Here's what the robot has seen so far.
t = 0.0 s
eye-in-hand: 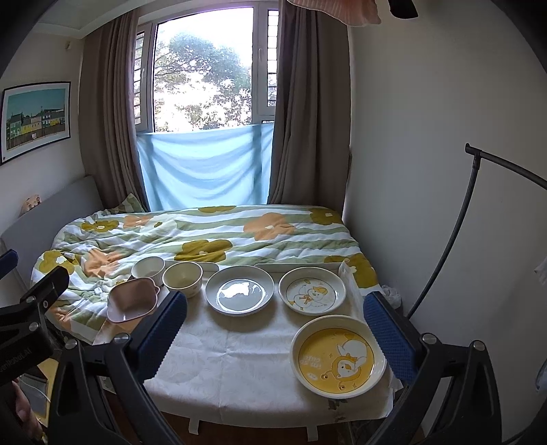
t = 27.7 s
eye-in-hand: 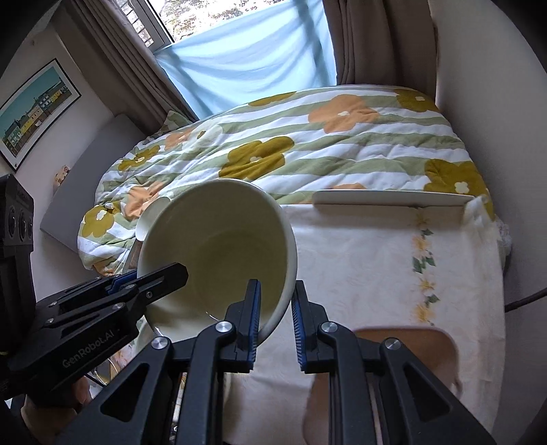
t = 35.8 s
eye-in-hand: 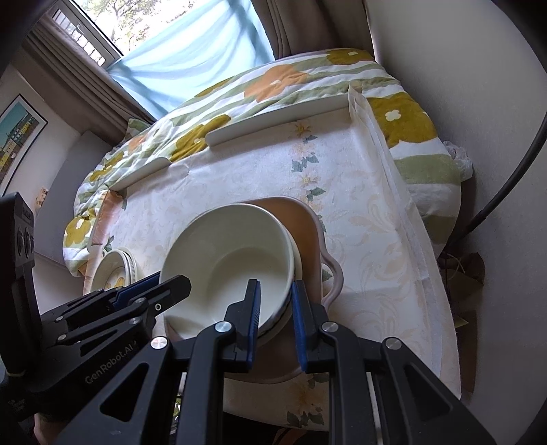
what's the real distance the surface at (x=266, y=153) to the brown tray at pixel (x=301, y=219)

Roughly 16.5 centimeters.

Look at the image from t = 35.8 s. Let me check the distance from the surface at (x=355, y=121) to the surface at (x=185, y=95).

The distance is about 144.2 centimeters.

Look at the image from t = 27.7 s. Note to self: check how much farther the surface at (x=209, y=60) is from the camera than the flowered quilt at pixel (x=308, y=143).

Approximately 28.0 centimeters.

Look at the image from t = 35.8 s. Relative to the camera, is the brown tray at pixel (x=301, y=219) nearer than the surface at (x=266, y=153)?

yes

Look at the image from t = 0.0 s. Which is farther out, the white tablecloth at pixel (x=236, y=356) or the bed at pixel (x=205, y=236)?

I think the bed.

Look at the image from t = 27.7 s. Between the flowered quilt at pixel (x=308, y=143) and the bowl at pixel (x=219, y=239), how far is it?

That's roughly 61.2 centimeters.

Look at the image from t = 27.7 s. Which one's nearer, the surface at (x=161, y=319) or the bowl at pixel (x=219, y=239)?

It's the surface at (x=161, y=319).

